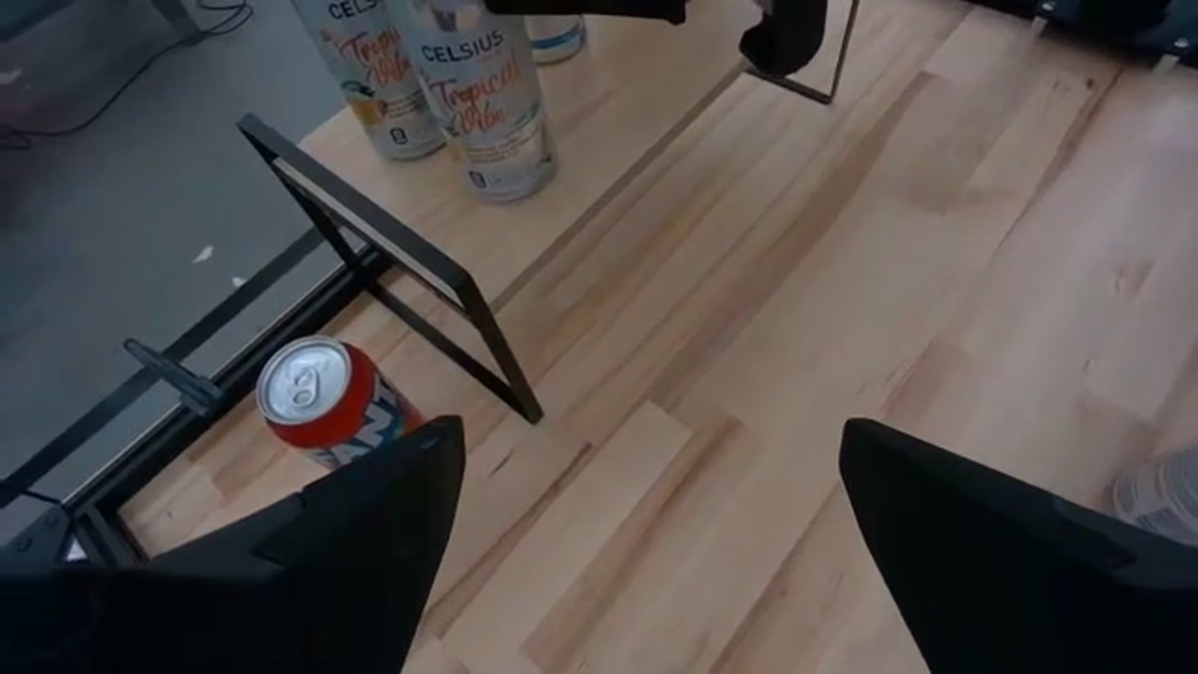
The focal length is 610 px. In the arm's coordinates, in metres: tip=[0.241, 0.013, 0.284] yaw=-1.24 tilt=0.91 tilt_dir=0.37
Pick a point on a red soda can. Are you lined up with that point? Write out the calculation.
Red soda can: at (326, 405)
Spot straight below the gripper: (653, 637)
Gap right in the image ≈ -0.168 m
Gap up in the image ≈ 0.101 m
Image right, in the arm's axes = (cos(yaw), sin(yaw)) = (cos(-1.24), sin(-1.24)) = (0.325, -0.946)
Image up, in the arm's axes = (-sin(yaw), cos(yaw)) = (0.946, 0.325)
Move = gap right * image right + gap up * image up = -0.168 * (0.325, -0.946) + 0.101 * (0.946, 0.325) = (0.041, 0.192) m
New position = tip + move = (0.241, 0.013) + (0.041, 0.192) = (0.282, 0.205) m
Length of the move = sqrt(0.041^2 + 0.192^2) = 0.196 m
Lined up (within 0.02 m)? 0.196 >= 0.02, so no
